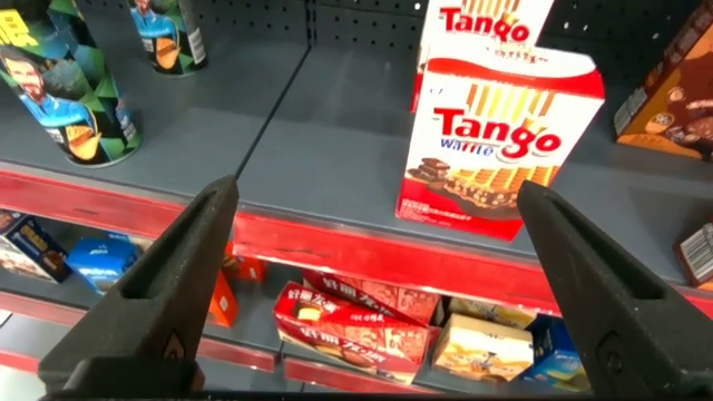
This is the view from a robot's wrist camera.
[request] Against the Tango wafer box seen at (510,101), is the red cracker box seen at (328,324) nearer to or farther from the camera? Reply closer or farther.
[reply] Farther
[request] If we moved the brown cookie box seen at (664,115) instead of the camera, which way sideways would it need to go to be horizontally centred in the photo?
[reply] Left
[request] i need to know: does the brown cookie box seen at (664,115) go farther from the camera or closer to the camera when it's moved to the red cracker box seen at (328,324)?
[reply] Farther
[request] which direction does the Tango wafer box seen at (510,101) need to be dragged to reach the red cracker box seen at (328,324), right or left?
[reply] Left
[request] What vertical direction in the picture is the brown cookie box seen at (664,115) from the red cracker box seen at (328,324), up or down?
[reply] Up
